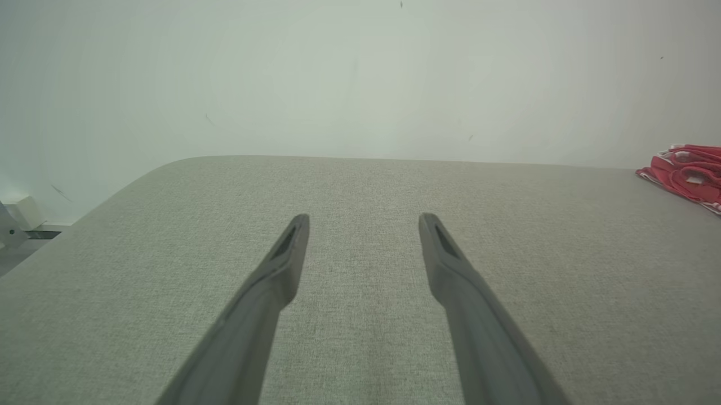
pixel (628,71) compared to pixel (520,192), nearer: pixel (520,192)
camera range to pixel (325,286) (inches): 9.0
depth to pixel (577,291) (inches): 9.2
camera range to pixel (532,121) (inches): 24.5
